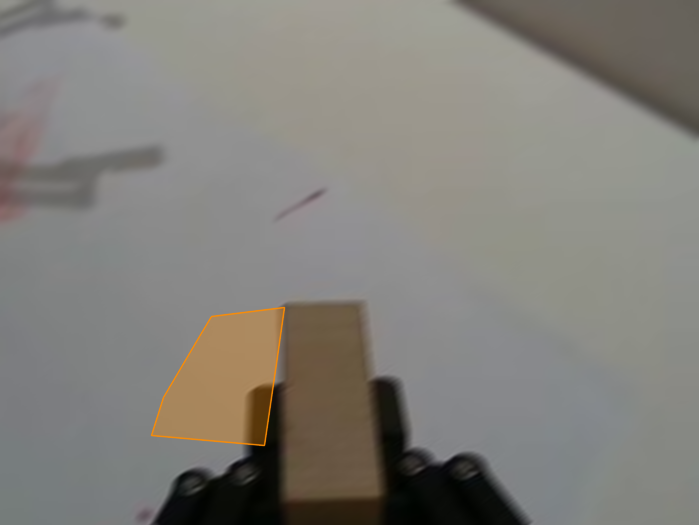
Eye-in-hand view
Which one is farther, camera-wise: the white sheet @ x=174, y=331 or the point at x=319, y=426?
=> The white sheet @ x=174, y=331.
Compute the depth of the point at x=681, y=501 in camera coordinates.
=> 9.4 inches.
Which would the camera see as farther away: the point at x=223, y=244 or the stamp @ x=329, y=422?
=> The point at x=223, y=244.
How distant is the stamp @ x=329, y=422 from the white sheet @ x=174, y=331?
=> 4.0 inches.
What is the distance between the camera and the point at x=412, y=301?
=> 10.2 inches.
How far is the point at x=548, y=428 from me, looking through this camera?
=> 9.6 inches.
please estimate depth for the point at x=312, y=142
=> 11.6 inches.
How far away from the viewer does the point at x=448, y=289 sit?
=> 10.5 inches.
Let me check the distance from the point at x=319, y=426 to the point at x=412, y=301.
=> 4.6 inches.
